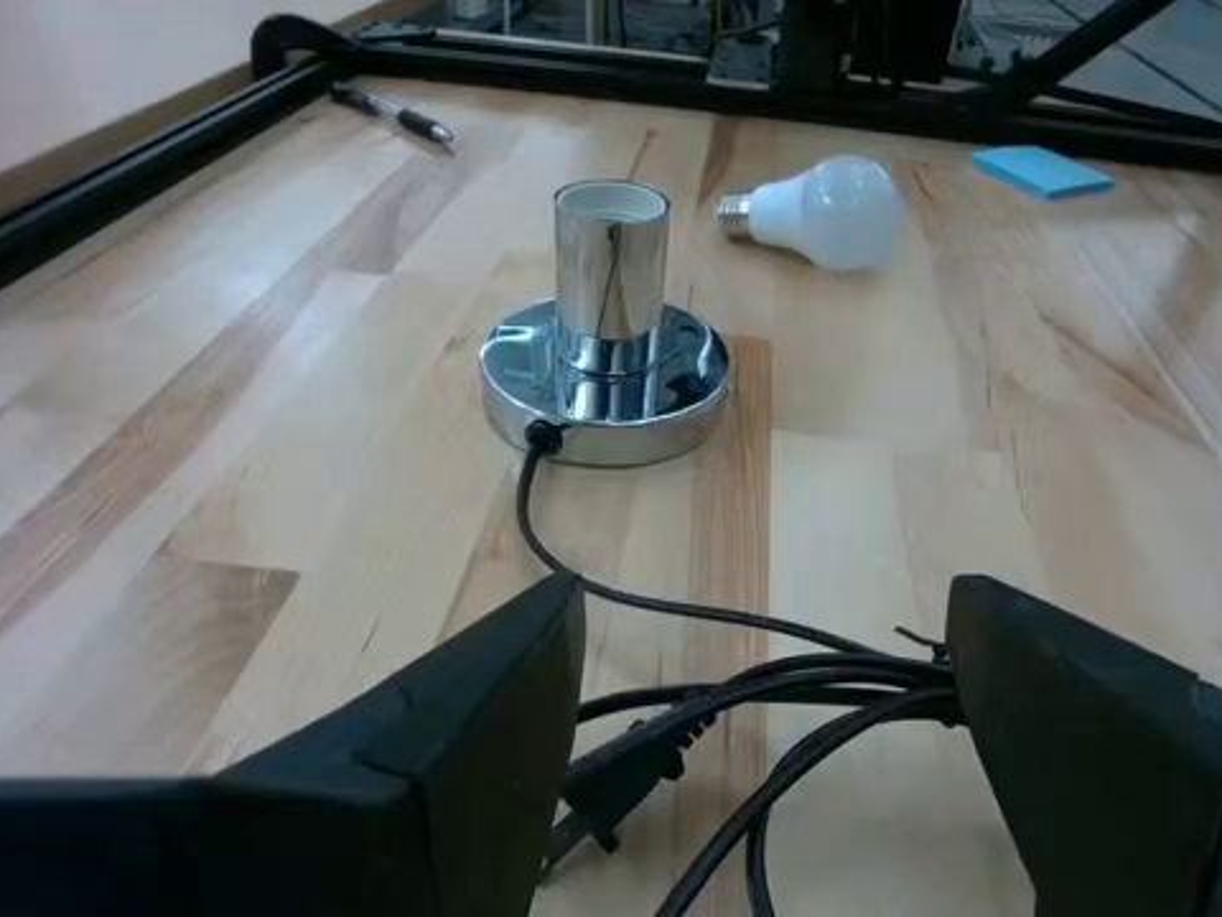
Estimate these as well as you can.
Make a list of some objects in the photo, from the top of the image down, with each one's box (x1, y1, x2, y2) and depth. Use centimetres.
black pen: [331, 82, 456, 145]; 58.8 cm
blue sticky note: [973, 145, 1115, 199]; 58.8 cm
white light bulb: [715, 155, 904, 270]; 41.1 cm
silver lamp base: [479, 301, 728, 466]; 29.6 cm

